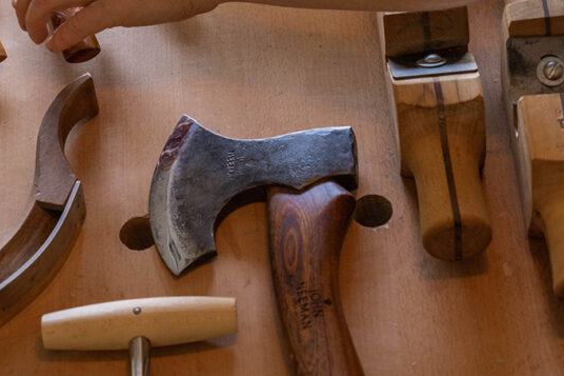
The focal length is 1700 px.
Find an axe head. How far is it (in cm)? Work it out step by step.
Position in the image: (229, 176)
Edge pixels: (149, 213), (351, 133)
Span in pixels = √((351 − 149)² + (213 − 133)²) = 217 px
Physical span ≈ 13.4 cm
Distance from the camera = focal length × physical span / span in pixels = 1700 × 13.4 / 217 = 105.0 cm
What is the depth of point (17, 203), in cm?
106.5
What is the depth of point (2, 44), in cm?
114.3
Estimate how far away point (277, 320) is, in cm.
100.6
